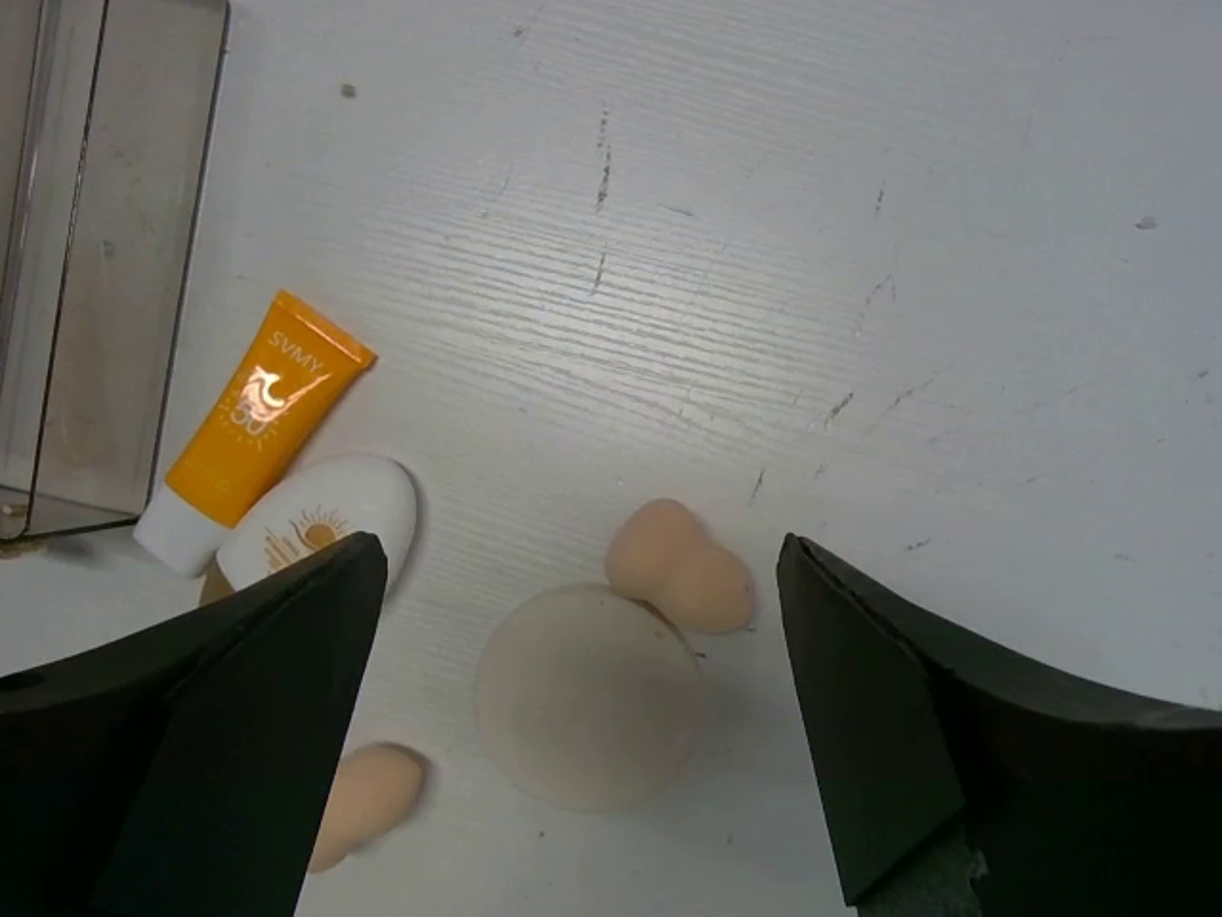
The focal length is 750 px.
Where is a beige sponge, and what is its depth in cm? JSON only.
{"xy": [684, 570], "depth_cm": 26.0}
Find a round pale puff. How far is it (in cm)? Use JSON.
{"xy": [587, 694], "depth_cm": 29.7}
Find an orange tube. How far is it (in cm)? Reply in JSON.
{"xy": [258, 430], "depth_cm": 29.0}
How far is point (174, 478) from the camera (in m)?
0.293
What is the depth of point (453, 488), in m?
0.300
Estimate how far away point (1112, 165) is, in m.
0.273
